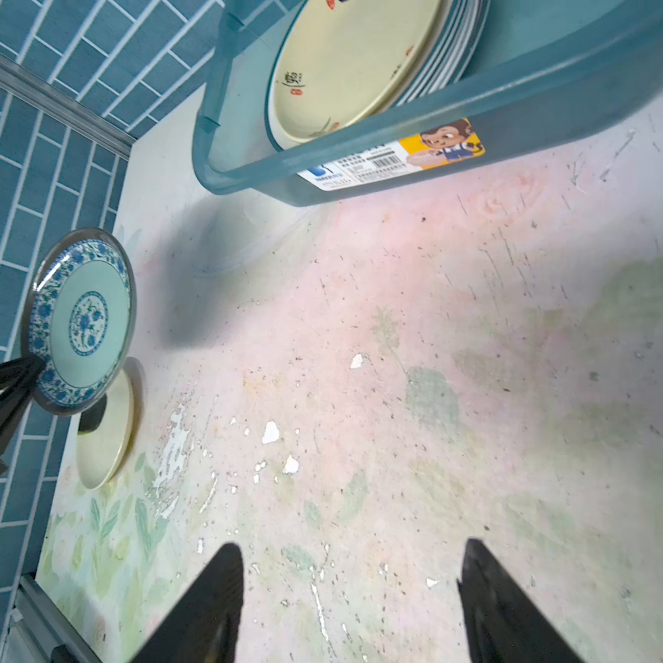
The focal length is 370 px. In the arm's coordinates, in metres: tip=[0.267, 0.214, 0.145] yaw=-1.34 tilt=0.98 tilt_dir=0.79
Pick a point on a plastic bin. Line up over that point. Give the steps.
Plastic bin: at (569, 63)
Spot straight below the gripper: (502, 515)
Gap right in the picture ~ 0.068 m
Gap up in the picture ~ 0.157 m
Picture right, in the arm's axes = (cos(yaw), sin(yaw)) = (cos(-1.34), sin(-1.34)) = (0.229, -0.973)
Picture up, in the arm's axes = (-sin(yaw), cos(yaw)) = (0.973, 0.229)
Move = gap right * picture right + gap up * picture up = 0.068 * (0.229, -0.973) + 0.157 * (0.973, 0.229) = (0.168, -0.030) m
New position = tip + move = (0.267, 0.214) + (0.168, -0.030) = (0.435, 0.184) m
Distance to move = sqrt(0.168**2 + (-0.030)**2) = 0.171 m
Lined up before the move (within 0.02 m)? 0.171 >= 0.02, so no
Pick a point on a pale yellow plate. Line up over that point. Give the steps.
Pale yellow plate: at (352, 49)
Spot straight below the gripper: (502, 515)
Gap right in the picture ~ -0.057 m
Gap up in the picture ~ 0.306 m
Picture right, in the arm's axes = (cos(yaw), sin(yaw)) = (cos(-1.34), sin(-1.34)) = (0.229, -0.973)
Picture up, in the arm's axes = (-sin(yaw), cos(yaw)) = (0.973, 0.229)
Move = gap right * picture right + gap up * picture up = -0.057 * (0.229, -0.973) + 0.306 * (0.973, 0.229) = (0.285, 0.126) m
New position = tip + move = (0.267, 0.214) + (0.285, 0.126) = (0.552, 0.340) m
Distance to move = sqrt(0.285**2 + 0.126**2) = 0.312 m
Lined up before the move (within 0.02 m)? 0.312 >= 0.02, so no
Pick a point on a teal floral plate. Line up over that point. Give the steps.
Teal floral plate: at (79, 309)
Spot straight below the gripper: (502, 515)
Gap right in the picture ~ -0.335 m
Gap up in the picture ~ 0.155 m
Picture right, in the arm's axes = (cos(yaw), sin(yaw)) = (cos(-1.34), sin(-1.34)) = (0.229, -0.973)
Picture up, in the arm's axes = (-sin(yaw), cos(yaw)) = (0.973, 0.229)
Move = gap right * picture right + gap up * picture up = -0.335 * (0.229, -0.973) + 0.155 * (0.973, 0.229) = (0.074, 0.361) m
New position = tip + move = (0.267, 0.214) + (0.074, 0.361) = (0.341, 0.575) m
Distance to move = sqrt(0.074**2 + 0.361**2) = 0.369 m
Lined up before the move (within 0.02 m)? 0.369 >= 0.02, so no
